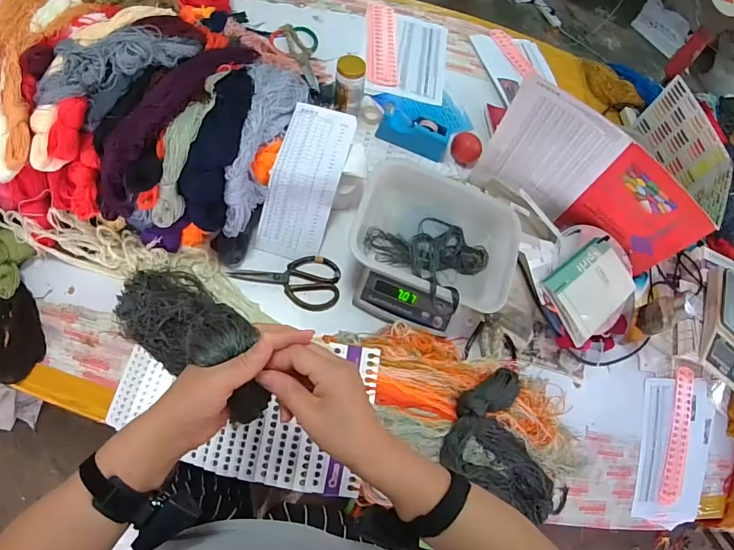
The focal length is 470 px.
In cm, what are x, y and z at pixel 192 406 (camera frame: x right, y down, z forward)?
(-13.3, 10.4, 33.7)

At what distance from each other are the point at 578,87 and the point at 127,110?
3.899 ft

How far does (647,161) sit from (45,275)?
1.169 metres

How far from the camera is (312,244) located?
860mm

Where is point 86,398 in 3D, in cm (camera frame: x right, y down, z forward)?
(-48.8, 22.4, 70.1)

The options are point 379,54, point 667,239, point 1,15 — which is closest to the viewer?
point 1,15

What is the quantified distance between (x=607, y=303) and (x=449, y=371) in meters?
0.362

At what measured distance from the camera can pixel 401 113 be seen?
94.9 cm

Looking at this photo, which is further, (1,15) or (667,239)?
(667,239)

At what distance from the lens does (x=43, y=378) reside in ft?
2.266

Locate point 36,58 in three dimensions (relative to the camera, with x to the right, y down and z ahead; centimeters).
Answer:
(-50.7, -37.3, 56.3)

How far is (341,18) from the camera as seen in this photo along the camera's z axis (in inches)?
43.04

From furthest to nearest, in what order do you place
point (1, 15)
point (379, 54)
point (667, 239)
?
point (379, 54) > point (667, 239) > point (1, 15)

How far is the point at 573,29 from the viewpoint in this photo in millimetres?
2208

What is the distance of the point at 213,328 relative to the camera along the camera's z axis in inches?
14.57

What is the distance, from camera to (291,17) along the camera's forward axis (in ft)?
3.489

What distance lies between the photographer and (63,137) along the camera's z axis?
585 millimetres

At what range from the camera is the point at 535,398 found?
2.832 ft

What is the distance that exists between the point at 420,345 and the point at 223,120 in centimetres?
50.1

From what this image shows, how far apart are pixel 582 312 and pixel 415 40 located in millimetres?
765

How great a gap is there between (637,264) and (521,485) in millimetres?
565

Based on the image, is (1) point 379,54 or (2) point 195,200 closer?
(2) point 195,200
